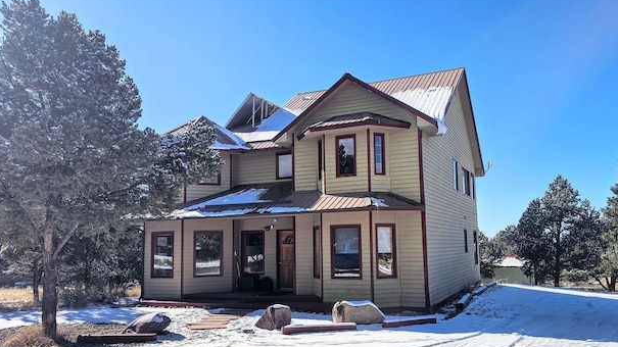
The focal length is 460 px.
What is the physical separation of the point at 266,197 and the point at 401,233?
4610 mm

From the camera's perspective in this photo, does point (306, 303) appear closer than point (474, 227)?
Yes

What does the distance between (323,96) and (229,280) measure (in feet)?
23.2

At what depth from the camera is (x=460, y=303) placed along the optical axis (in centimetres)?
1325

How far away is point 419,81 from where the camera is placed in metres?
17.5

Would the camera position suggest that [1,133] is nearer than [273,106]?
Yes

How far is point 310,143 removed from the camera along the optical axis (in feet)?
48.8

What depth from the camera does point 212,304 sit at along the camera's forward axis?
45.1 feet

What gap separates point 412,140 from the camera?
13.3 metres

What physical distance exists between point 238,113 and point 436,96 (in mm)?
8058

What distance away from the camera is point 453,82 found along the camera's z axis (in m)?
16.6

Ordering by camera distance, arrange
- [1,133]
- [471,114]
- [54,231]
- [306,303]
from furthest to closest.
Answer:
1. [471,114]
2. [306,303]
3. [54,231]
4. [1,133]

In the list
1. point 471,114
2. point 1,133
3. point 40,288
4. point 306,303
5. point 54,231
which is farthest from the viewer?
point 40,288

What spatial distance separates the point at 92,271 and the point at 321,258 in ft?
37.6

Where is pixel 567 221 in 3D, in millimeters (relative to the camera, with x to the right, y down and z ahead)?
(19293, 3622, 34134)

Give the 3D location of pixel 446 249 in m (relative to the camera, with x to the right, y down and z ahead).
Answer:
(4.59, 2.53, 15.20)

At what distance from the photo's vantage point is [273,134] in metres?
17.3

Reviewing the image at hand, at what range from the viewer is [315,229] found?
14200mm

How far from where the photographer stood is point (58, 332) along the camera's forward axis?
962 centimetres

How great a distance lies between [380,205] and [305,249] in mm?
3508

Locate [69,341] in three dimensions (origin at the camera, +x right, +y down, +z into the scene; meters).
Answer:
(-4.69, 3.29, 8.92)

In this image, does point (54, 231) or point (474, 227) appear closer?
point (54, 231)

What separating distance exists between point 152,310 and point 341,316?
6.51m
